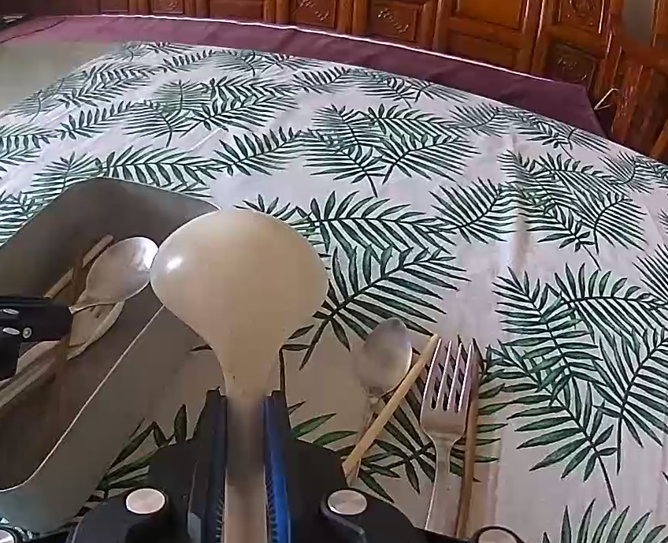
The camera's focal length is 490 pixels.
Distance from camera to the cream plastic ladle: does it exceed 70 millimetres? If it isn't there, say skip. yes
Can you see the small metal spoon? yes
depth from camera for the surface at (x=359, y=504) Its depth is about 78 millimetres.
Locate a chopstick and estimate the distance from the camera (mm). If it isn't there, say skip. (x=394, y=403), 250 millimetres
Please report the distance between the lens and the surface at (x=232, y=228). Approximately 136 millimetres.
